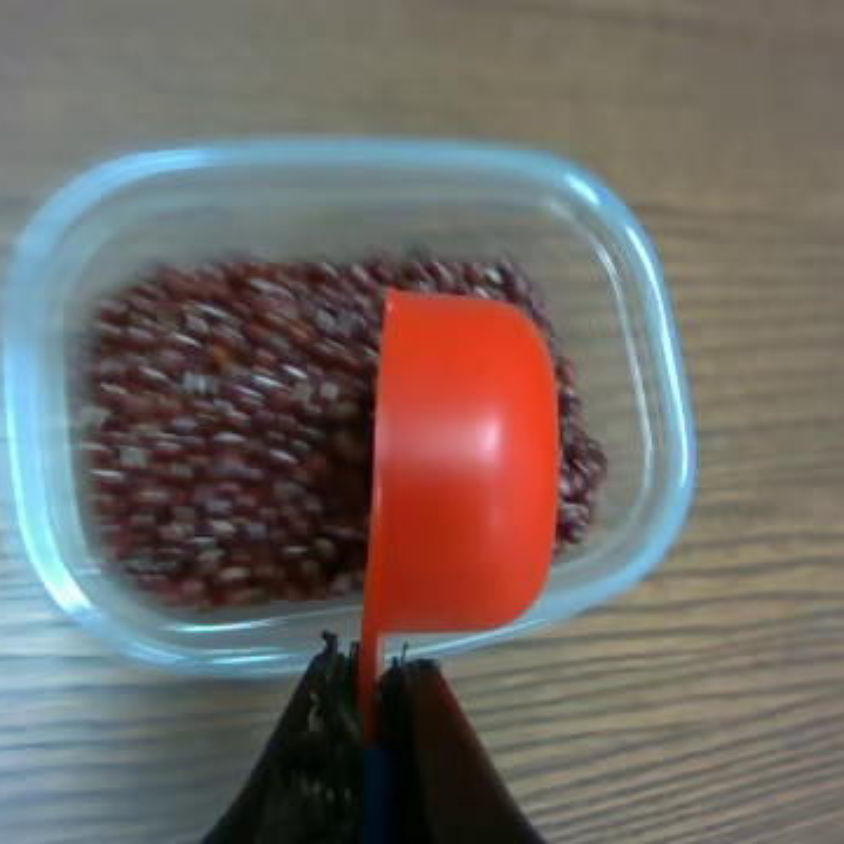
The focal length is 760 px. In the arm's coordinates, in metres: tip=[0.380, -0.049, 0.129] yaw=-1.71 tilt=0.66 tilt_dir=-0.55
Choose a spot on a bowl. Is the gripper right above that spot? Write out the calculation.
Bowl: pixel (277, 198)
Spot straight below the gripper: (298, 638)
Error right in the picture ≈ -0.007 m
Error up in the picture ≈ 0.101 m
Picture right, in the arm's axes = (cos(yaw), sin(yaw)) = (cos(-1.71), sin(-1.71)) = (-0.139, -0.990)
Picture up, in the arm's axes = (-sin(yaw), cos(yaw)) = (0.990, -0.139)
Move = error right · picture right + error up · picture up = -0.007 · (-0.139, -0.990) + 0.101 · (0.990, -0.139) = (0.101, -0.007) m
Target = tip + move = (0.380, -0.049) + (0.101, -0.007) = (0.481, -0.056) m
Distance to move = √(0.101² + (-0.007)²) = 0.101 m
Lined up (within 0.02 m)? 0.101 ≥ 0.02, so no
